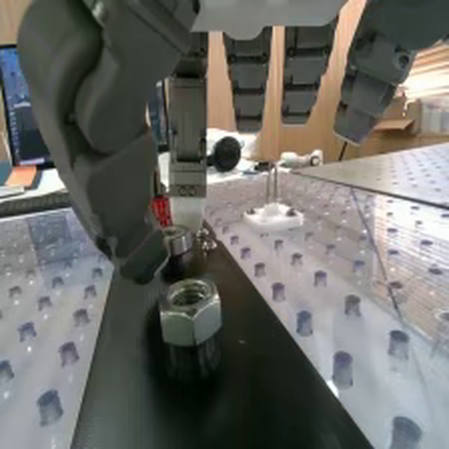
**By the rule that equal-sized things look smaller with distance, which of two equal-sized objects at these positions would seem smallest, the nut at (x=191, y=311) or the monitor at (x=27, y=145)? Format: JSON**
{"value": "the monitor"}

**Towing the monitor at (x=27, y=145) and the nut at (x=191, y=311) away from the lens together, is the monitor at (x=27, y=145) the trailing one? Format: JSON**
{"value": "no"}

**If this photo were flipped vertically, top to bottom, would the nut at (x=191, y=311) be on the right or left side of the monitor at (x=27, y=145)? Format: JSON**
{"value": "right"}

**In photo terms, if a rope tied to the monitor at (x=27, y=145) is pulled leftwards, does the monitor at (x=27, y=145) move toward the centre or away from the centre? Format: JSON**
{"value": "away from the centre"}

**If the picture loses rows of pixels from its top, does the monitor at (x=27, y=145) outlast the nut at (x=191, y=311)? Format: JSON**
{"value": "no"}

